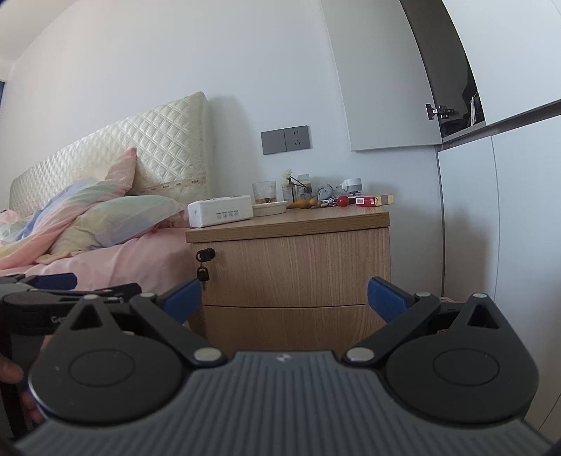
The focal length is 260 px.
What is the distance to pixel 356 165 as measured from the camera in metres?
0.90

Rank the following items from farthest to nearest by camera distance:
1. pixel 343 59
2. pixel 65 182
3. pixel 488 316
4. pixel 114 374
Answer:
1. pixel 65 182
2. pixel 343 59
3. pixel 488 316
4. pixel 114 374

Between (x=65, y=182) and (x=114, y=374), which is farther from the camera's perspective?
(x=65, y=182)

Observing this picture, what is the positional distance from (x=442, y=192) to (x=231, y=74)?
94.6 cm

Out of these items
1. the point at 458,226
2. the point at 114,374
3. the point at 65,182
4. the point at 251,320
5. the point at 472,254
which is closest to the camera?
the point at 114,374

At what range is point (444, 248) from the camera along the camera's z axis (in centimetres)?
87.1

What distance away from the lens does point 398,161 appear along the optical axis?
875mm

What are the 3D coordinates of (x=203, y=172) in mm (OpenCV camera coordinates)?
(-286, -157, 873)

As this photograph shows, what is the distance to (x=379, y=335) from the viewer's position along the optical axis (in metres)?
0.06

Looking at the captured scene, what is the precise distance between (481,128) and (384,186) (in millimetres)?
422

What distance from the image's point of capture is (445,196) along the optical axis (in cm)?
82.1

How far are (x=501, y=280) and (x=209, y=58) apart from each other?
4.261ft

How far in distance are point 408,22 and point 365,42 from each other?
240 millimetres

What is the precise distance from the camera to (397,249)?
913 mm

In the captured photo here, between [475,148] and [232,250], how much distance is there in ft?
2.25

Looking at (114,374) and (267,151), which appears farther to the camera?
(267,151)

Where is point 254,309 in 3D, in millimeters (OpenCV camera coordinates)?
(-65, 191, 518)

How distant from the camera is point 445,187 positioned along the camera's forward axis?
80.9 cm

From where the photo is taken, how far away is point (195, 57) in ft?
3.08

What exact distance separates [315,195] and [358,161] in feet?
0.71

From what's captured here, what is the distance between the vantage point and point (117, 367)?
4.3cm

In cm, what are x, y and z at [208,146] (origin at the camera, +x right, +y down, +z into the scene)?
(-28.4, -26.3, 91.7)

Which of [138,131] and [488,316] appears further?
[138,131]
